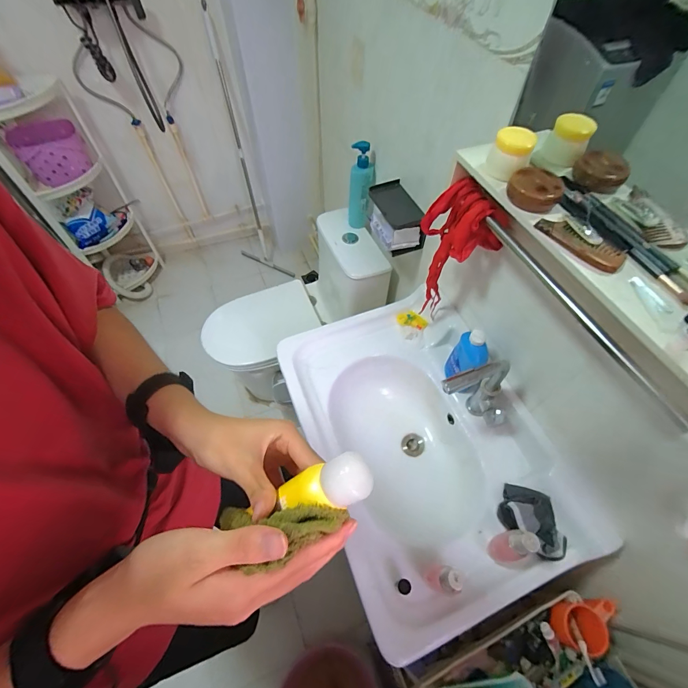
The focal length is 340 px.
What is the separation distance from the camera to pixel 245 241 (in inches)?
92.45

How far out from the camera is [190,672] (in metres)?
1.181

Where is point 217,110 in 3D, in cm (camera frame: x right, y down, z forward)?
(-66.5, -123.1, 183.6)

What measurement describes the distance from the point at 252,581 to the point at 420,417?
751 mm

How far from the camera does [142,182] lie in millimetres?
1965

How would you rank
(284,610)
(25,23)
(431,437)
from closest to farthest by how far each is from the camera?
(431,437) → (284,610) → (25,23)

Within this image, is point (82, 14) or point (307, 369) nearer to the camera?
point (307, 369)

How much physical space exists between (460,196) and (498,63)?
216mm

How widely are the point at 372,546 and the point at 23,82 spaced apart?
210.8 cm

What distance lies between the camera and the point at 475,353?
752mm

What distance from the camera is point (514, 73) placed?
22.00 inches

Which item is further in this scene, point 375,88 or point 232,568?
point 375,88

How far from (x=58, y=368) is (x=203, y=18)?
1.969 metres

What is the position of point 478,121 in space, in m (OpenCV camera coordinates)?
(0.298, -0.491, 0.755)

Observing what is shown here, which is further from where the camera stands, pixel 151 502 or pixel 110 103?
pixel 110 103

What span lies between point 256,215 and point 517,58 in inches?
76.23

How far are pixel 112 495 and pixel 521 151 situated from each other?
678 mm

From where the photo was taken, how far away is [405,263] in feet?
3.498

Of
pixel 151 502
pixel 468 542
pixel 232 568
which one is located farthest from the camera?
pixel 468 542

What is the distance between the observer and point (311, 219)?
2.099 meters

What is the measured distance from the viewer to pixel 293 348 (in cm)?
90.3

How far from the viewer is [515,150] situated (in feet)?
1.640

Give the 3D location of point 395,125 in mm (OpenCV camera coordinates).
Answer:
(160, -673, 1059)
